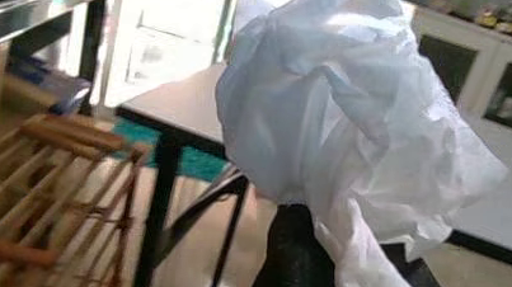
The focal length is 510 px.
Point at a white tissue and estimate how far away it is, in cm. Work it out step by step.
Position in the image: (352, 131)
Edge pixels: (278, 8), (420, 255)
Span in the image = √((420 − 278)² + (255 − 8)²) = 285 px
Physical span ≈ 5.0 cm
Depth = focal length × physical span ÷ span in the image = 510 × 5.0 ÷ 285 = 8.9 cm
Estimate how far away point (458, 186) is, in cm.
8.2
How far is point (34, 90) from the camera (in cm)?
107.3
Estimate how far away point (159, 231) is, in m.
0.666
